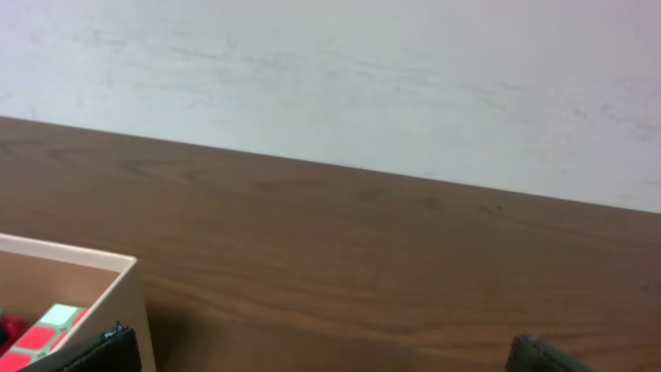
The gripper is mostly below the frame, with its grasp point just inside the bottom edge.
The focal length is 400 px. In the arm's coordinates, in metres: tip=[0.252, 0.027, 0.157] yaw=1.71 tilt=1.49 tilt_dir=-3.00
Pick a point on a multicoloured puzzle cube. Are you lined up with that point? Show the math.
Multicoloured puzzle cube: pixel (35, 345)
Going straight down, the gripper lands: below the picture
Gap right in the picture ≈ -0.151 m
Gap up in the picture ≈ 0.085 m
Picture right, in the arm's axes = (cos(yaw), sin(yaw)) = (cos(1.71), sin(1.71)) = (-0.139, 0.990)
Picture up, in the arm's axes = (-sin(yaw), cos(yaw)) = (-0.990, -0.139)
Move = gap right * picture right + gap up * picture up = -0.151 * (-0.139, 0.990) + 0.085 * (-0.990, -0.139) = (-0.063, -0.161) m
Goal = tip + move = (0.252, 0.027) + (-0.063, -0.161) = (0.189, -0.134) m
Length of the move = sqrt((-0.063)^2 + (-0.161)^2) = 0.173 m
Lined up (within 0.02 m)? 0.173 >= 0.02, so no
